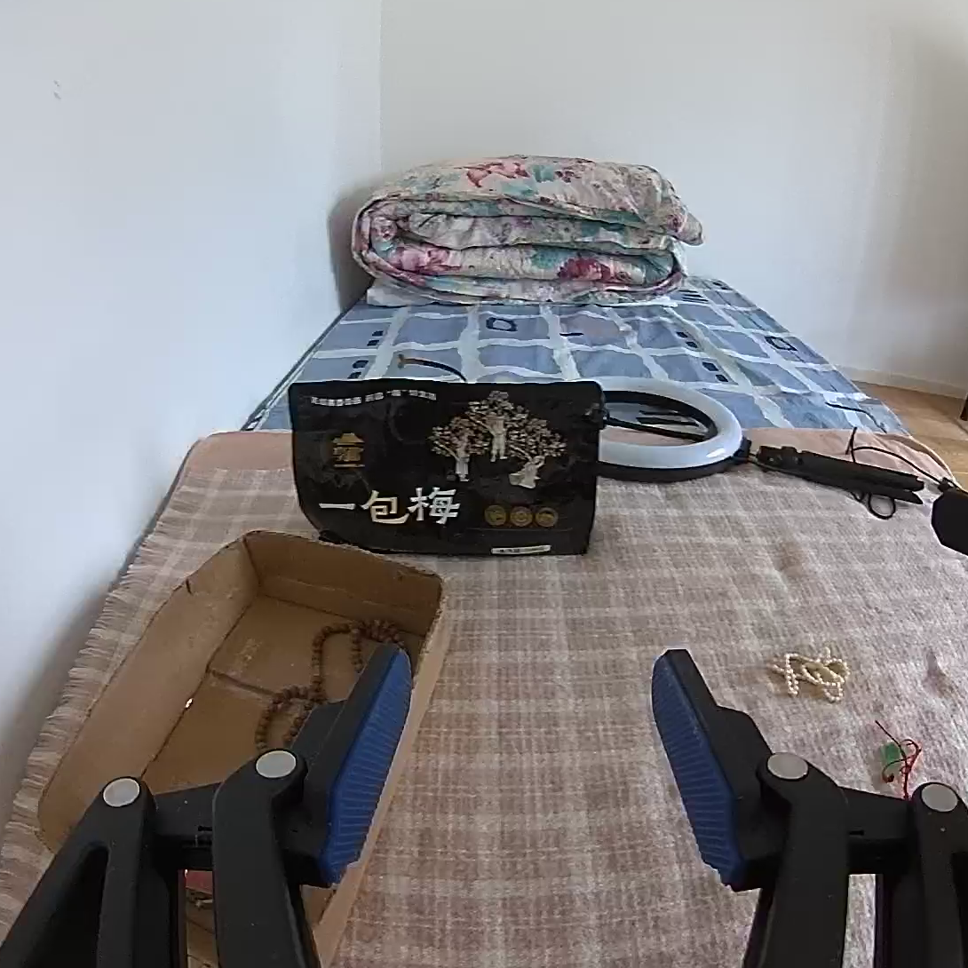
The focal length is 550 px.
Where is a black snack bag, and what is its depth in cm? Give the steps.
Position in the image: (399, 466)
Opposite edges: (294, 465), (597, 468)
Span in the image = √((597 - 294)² + (468 - 465)²) = 303 px
Actual span ≈ 23.2 cm
Depth = focal length · actual span / span in the image = 550 · 23.2 / 303 = 42.1 cm
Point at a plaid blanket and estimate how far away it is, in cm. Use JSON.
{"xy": [542, 927], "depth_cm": 21.9}
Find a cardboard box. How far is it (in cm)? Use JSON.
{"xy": [177, 714], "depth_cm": 29.0}
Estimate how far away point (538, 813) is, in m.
0.272
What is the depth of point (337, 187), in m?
0.974
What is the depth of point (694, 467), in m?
0.535
